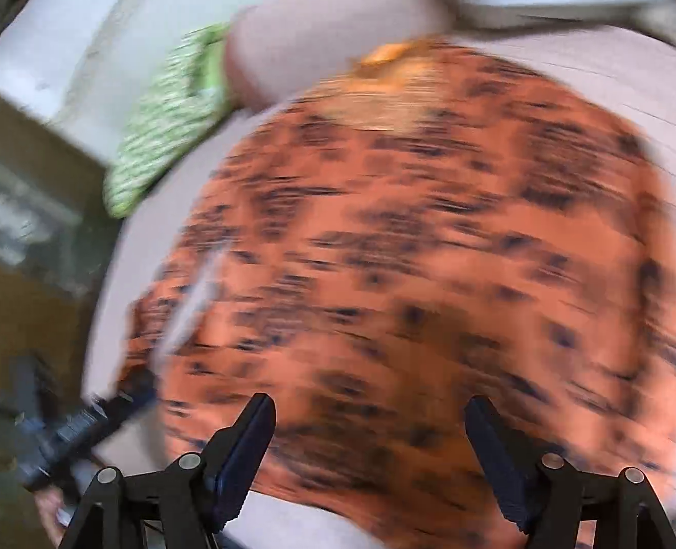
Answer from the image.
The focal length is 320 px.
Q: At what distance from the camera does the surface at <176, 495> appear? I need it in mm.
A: around 50mm
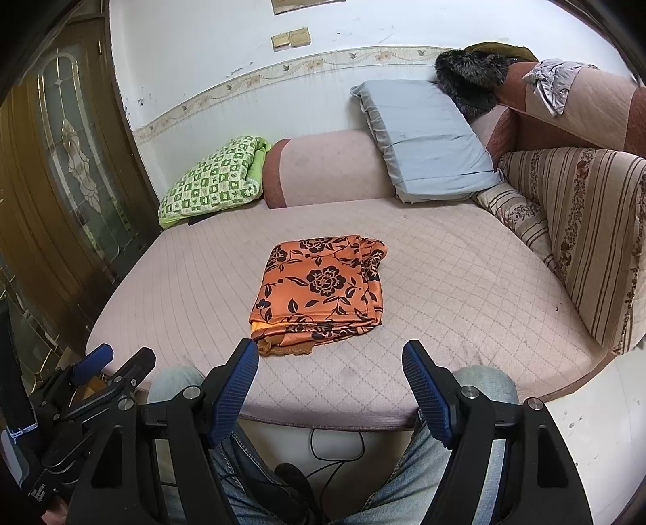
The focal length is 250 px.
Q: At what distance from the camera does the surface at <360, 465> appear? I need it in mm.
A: around 502mm
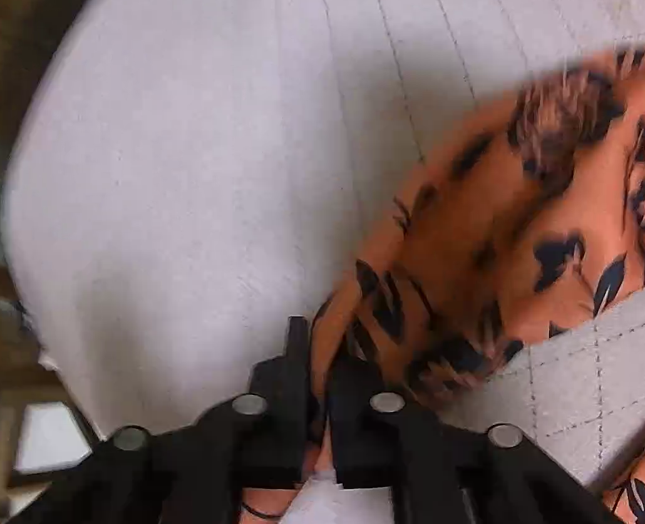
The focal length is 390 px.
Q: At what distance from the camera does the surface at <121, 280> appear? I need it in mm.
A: around 264mm
